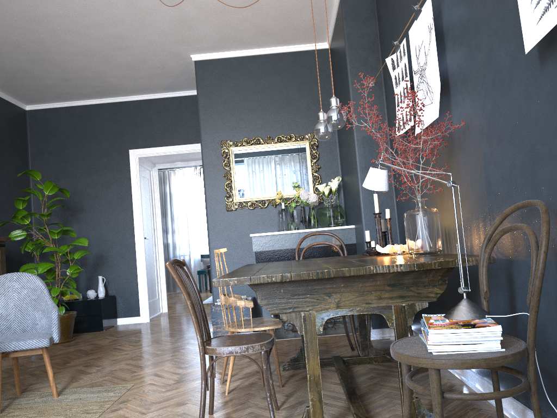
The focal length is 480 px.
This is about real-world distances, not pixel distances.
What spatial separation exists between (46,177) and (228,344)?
5196mm

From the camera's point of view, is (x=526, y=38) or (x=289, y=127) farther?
(x=289, y=127)

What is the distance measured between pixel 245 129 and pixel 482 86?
3350 millimetres

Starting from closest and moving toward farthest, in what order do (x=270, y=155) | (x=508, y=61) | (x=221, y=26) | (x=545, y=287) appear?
(x=545, y=287)
(x=508, y=61)
(x=221, y=26)
(x=270, y=155)

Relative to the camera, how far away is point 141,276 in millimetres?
6291

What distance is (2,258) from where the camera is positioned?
4950 millimetres

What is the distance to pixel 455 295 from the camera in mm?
2803

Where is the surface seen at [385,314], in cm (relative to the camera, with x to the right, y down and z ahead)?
(46, 42, 206)

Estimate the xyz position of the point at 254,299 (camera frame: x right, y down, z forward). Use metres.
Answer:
(-0.25, 0.88, 5.15)

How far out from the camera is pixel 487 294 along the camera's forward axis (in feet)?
5.93

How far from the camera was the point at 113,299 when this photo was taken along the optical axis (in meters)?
6.20

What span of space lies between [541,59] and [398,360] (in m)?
1.15

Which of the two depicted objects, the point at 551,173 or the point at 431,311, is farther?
the point at 431,311

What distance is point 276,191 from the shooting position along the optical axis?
5063 millimetres

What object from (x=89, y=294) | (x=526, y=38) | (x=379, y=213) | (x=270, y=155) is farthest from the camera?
(x=89, y=294)

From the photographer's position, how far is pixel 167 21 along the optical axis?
4479mm

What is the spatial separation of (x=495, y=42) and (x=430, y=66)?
0.58 metres

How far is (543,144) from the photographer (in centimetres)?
172

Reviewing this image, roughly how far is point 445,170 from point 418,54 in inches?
27.3

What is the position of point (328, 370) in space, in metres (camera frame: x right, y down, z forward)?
(0.33, 1.00, 3.15)

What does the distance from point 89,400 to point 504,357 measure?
2442mm

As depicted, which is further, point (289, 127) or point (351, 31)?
point (289, 127)

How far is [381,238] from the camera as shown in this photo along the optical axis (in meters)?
3.22
